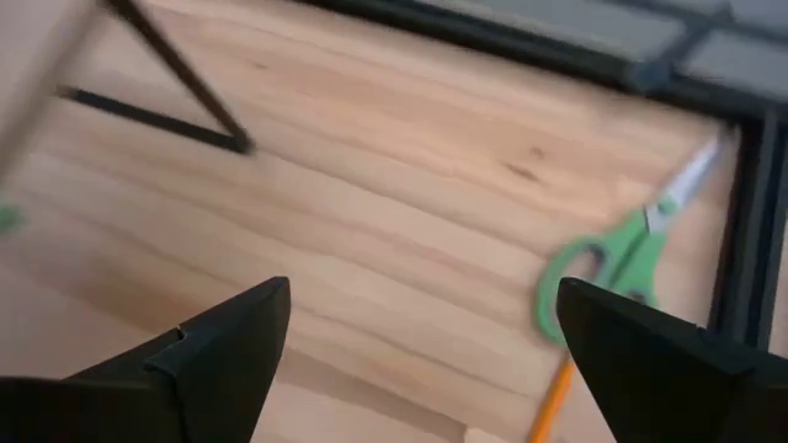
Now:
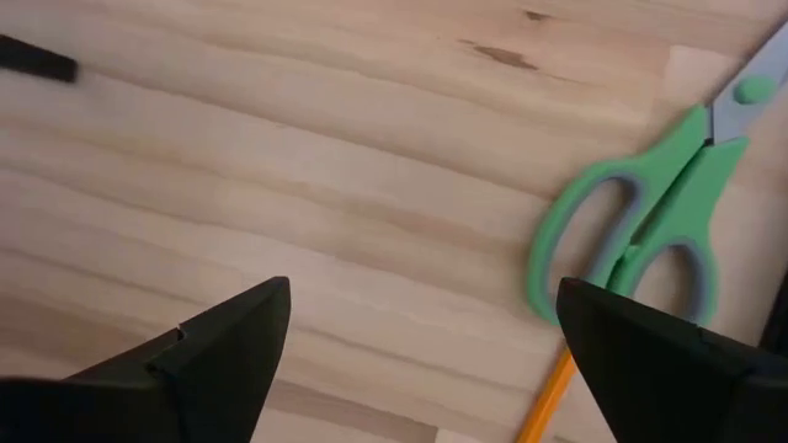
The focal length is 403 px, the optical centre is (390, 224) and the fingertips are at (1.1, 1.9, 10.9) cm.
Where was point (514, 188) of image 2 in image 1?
[525, 250]
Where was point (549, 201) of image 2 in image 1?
[548, 261]
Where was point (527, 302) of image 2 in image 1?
[535, 327]
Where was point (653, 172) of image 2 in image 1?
[614, 247]
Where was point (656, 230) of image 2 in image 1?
[620, 285]
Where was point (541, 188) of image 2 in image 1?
[543, 252]
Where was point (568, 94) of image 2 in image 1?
[560, 197]
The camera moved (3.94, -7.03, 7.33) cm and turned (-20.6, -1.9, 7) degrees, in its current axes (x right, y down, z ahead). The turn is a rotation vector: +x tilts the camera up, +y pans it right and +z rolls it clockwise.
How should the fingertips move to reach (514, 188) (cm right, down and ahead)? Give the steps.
Same point in image 1: (525, 250)
Lens distortion: small
Corrected for the turn = (525, 250) rotated by (20.6, 1.9, -7) degrees = (541, 82)
Parallax in y = 82 − 188 = -106 px
Pixels from centre = 82 − 224 = -142 px
Depth = (focal length × move down − pixels from centre × move ahead) / parallax = (403 × (-7.03) − (-142) × 7.33) / (-106) = (-2833.09 − (-1040.86)) / (-106) = -1792.23 / (-106) = 16.9 cm
Right of the camera = (x − centre x) × depth / focal length = (514 − 390) × 16.9 / 403 = 5.2 cm
Down from the camera = (y − centre y) × depth / focal length = (188 − 224) × 16.9 / 403 = -1.5 cm
Offset = (right, down, depth) − fingertips = (5.2, -1.5, 16.9) − (1.1, 1.9, 10.9) = (4.1, -3.4, 6.0) cm
Is that point where the fingertips would close? no
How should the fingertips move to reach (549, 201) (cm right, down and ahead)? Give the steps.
Same point in image 1: (548, 261)
Lens distortion: small
Corrected for the turn = (548, 261) rotated by (20.6, 1.9, -7) degrees = (565, 91)
Parallax in y = 91 − 201 = -110 px
Pixels from centre = 91 − 224 = -133 px
Depth = (focal length × move down − pixels from centre × move ahead) / parallax = (403 × (-7.03) − (-133) × 7.33) / (-110) = (-2833.09 − (-974.89)) / (-110) = -1858.2 / (-110) = 16.9 cm
Right of the camera = (x − centre x) × depth / focal length = (549 − 390) × 16.9 / 403 = 6.7 cm
Down from the camera = (y − centre y) × depth / focal length = (201 − 224) × 16.9 / 403 = -1.0 cm
Offset = (right, down, depth) − fingertips = (6.7, -1.0, 16.9) − (1.1, 1.9, 10.9) = (5.6, -2.9, 6.0) cm
Is that point where the fingertips would close? no
